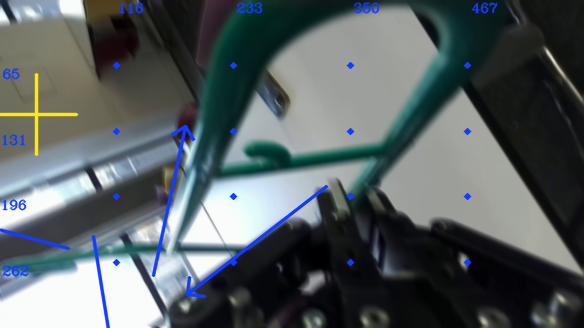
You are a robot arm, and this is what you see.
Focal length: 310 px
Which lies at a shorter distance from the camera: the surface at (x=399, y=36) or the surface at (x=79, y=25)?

the surface at (x=399, y=36)

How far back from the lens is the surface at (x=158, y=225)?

3.48 m

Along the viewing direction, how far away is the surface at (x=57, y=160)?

2.87 m

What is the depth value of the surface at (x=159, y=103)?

3.09 m

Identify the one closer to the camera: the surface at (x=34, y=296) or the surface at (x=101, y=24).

the surface at (x=101, y=24)

